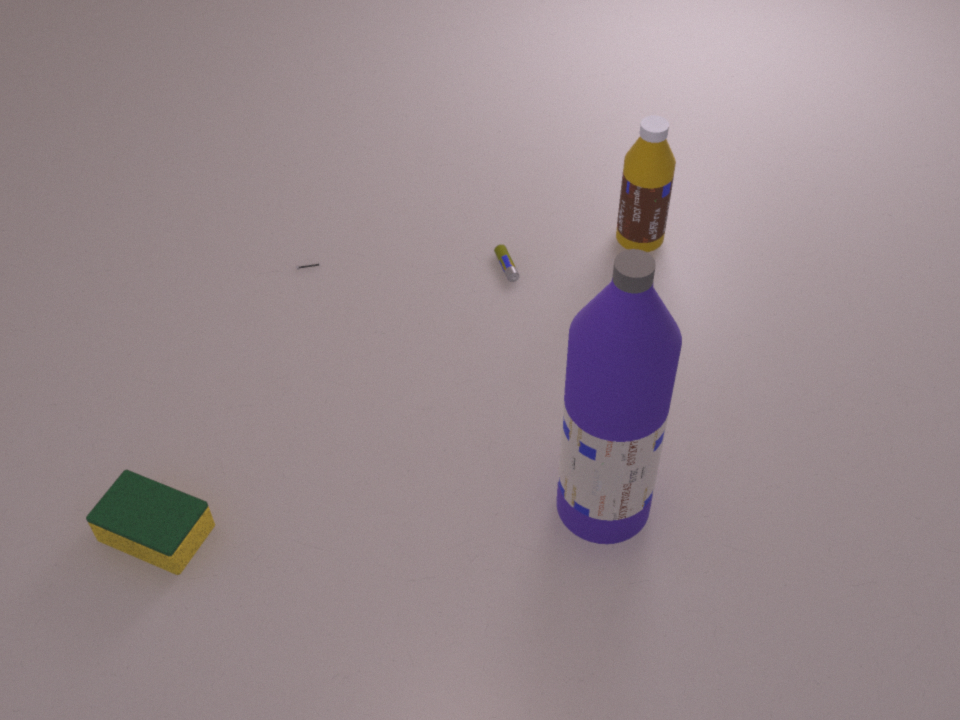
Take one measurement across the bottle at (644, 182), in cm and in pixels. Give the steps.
Real size ≈ 5.3 cm
Endpoints: (622, 180), (671, 186)
Apparent size = √((671 − 622)² + (186 − 180)²) = 49 px
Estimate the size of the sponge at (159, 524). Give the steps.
Real size ≈ 10.1 cm
Endpoints: (100, 499), (202, 543)
Apparent size = √((202 − 100)² + (543 − 499)²) = 111 px
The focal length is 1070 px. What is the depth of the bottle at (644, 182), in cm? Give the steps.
Depth = focal length × real size / apparent size = 1070 × 5.3 / 49 = 115.7 cm
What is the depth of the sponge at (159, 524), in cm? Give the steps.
Depth = focal length × real size / apparent size = 1070 × 10.1 / 111 = 97.4 cm
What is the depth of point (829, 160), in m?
1.34
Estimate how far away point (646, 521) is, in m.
0.99
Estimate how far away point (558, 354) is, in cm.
113.2
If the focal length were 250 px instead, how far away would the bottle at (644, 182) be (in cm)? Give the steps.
Depth = focal length × real size / apparent size = 250 × 5.3 / 49 = 27.0 cm
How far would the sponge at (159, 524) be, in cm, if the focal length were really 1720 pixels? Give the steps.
Depth = focal length × real size / apparent size = 1720 × 10.1 / 111 = 156.5 cm
